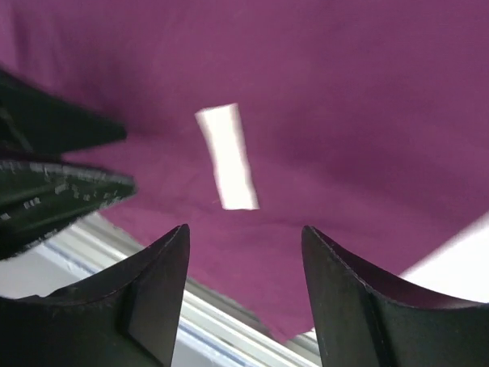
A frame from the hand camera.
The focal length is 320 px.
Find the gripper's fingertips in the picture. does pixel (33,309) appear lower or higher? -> lower
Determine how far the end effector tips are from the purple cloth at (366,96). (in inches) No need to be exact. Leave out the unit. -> 3
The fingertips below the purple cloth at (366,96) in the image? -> yes
